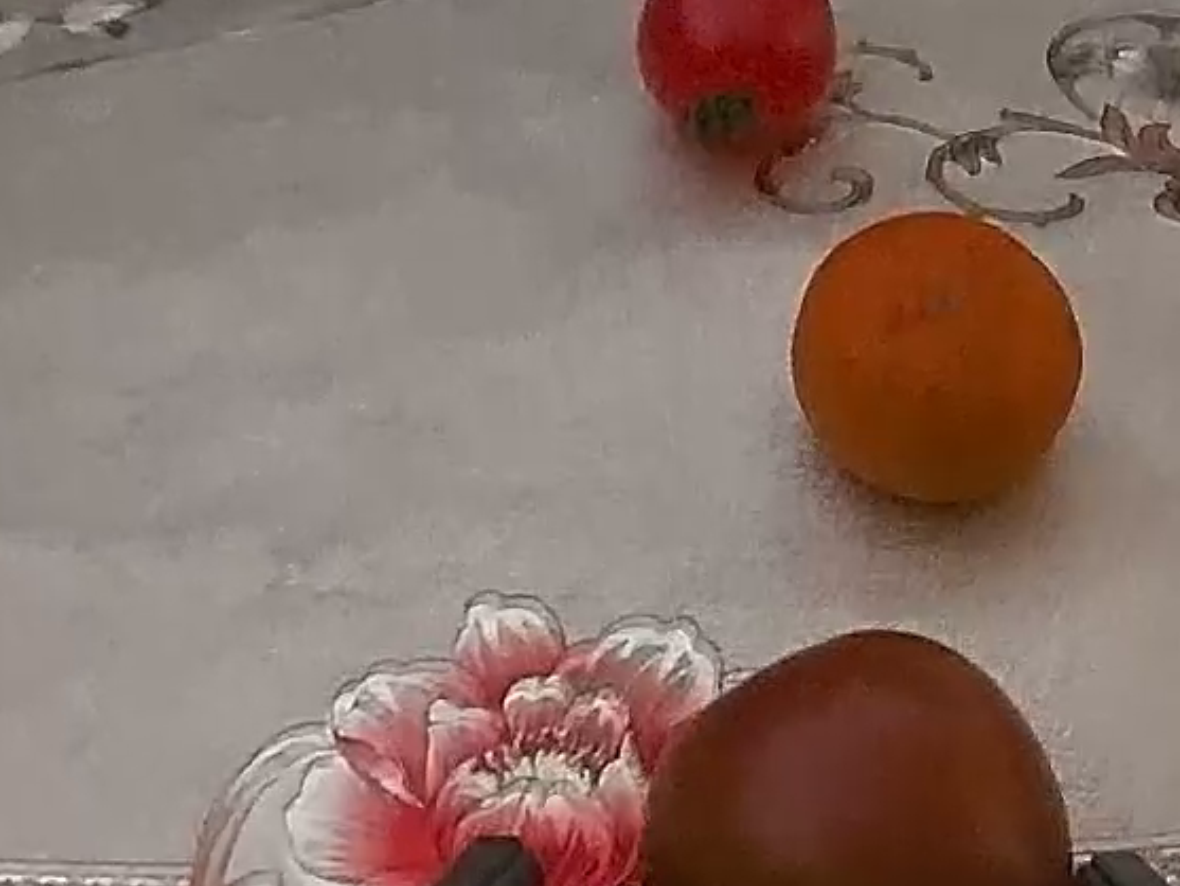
the dark red round fruit @ (859, 865) is the destination; in depth from the camera, the dark red tomato @ (742, 54) goes closer
The horizontal direction the orange fruit @ (928, 331) must move in the image to reach the dark red tomato @ (742, 54) is left.
For the dark red round fruit @ (859, 865) versus the dark red tomato @ (742, 54) in the camera frame, the vertical direction is down.
In image terms, the vertical direction the dark red tomato @ (742, 54) must move to reach the orange fruit @ (928, 331) is down.
With the camera unmoved, the horizontal direction the dark red round fruit @ (859, 865) must move in to be centred is left.
